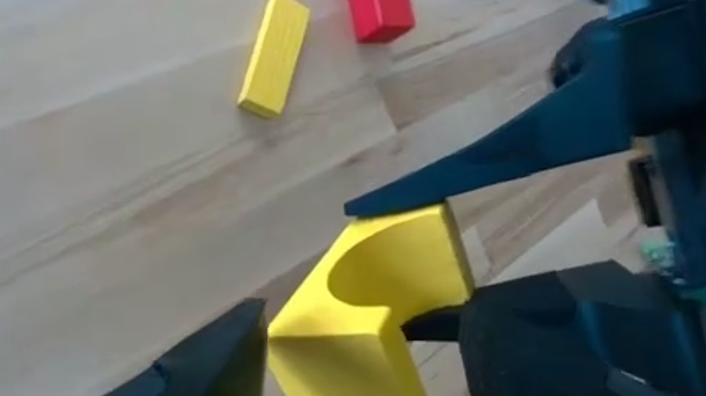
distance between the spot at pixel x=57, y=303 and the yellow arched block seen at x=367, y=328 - 8.3 in
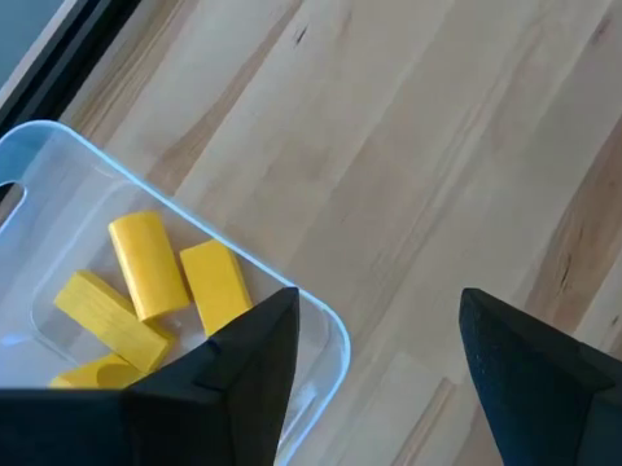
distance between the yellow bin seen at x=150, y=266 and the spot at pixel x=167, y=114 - 4.2 in
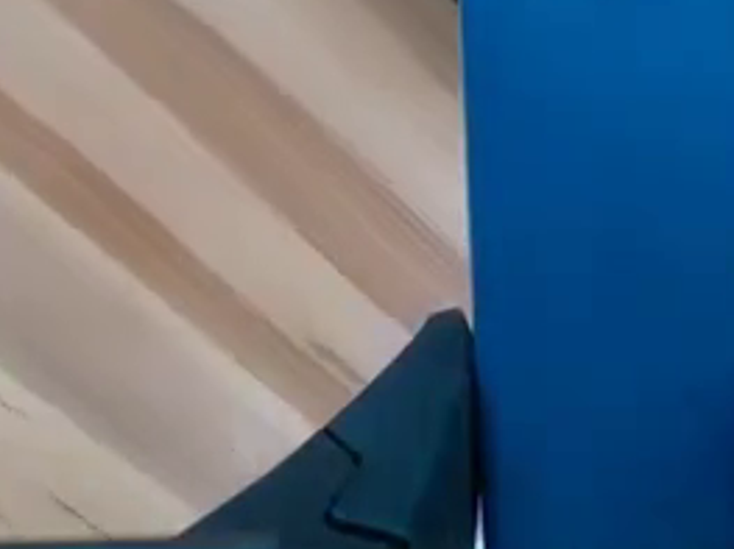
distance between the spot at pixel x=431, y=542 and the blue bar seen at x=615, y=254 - 1.2 in
